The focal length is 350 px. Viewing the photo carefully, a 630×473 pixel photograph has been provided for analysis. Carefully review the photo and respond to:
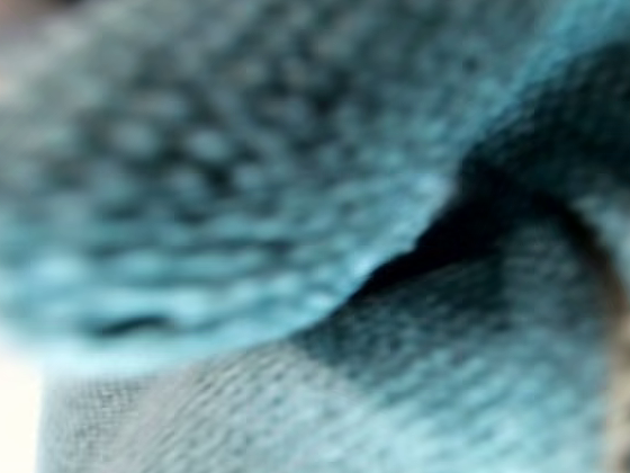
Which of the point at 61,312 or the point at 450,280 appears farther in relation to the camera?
the point at 450,280

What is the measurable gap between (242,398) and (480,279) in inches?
1.78

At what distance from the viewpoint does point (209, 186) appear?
0.041 metres

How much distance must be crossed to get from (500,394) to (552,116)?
0.051 m

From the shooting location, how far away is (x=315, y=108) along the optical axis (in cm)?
4.3

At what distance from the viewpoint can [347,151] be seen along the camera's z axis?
0.152 feet

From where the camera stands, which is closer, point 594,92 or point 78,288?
point 78,288

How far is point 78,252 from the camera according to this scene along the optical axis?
0.040 metres

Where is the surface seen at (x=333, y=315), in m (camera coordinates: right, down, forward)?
(0.003, 0.014, 0.062)

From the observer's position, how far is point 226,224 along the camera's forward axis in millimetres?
43

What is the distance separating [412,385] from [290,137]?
40 mm

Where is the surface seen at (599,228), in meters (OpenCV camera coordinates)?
(0.042, -0.001, 0.054)

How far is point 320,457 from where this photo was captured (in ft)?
0.178

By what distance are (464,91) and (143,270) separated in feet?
0.176

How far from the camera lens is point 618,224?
52 mm

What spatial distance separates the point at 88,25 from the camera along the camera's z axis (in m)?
0.043

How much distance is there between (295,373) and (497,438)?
0.030m

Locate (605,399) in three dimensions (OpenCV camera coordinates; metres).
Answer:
(0.037, 0.021, 0.046)

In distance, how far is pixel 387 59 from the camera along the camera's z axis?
46 mm

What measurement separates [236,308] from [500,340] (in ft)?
0.127
